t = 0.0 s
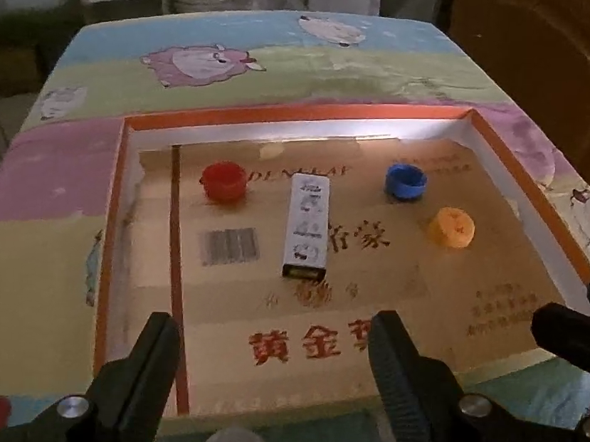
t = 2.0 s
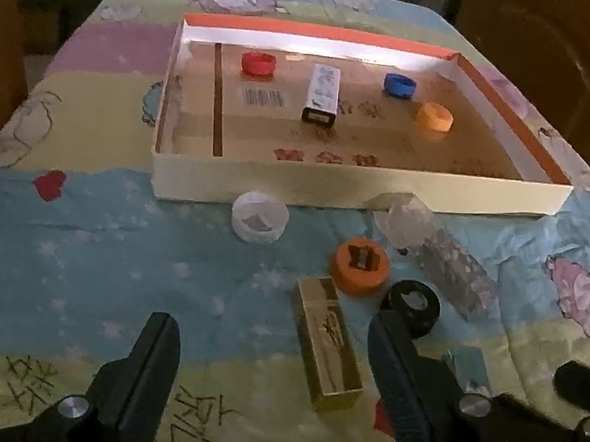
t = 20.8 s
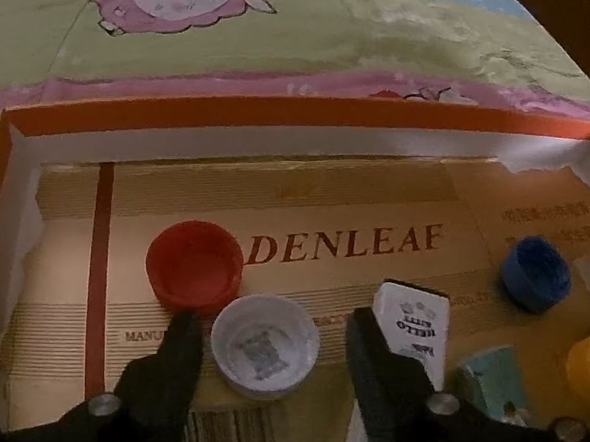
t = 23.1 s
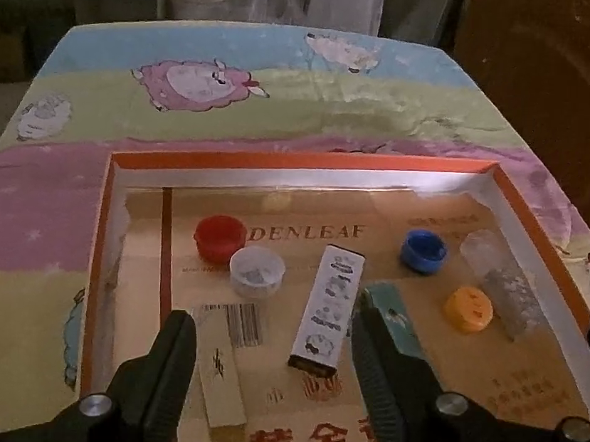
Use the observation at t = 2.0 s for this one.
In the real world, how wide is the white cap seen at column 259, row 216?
Just about 31 mm.
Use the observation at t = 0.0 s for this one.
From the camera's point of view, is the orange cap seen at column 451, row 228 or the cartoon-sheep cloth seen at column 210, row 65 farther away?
The cartoon-sheep cloth is farther.
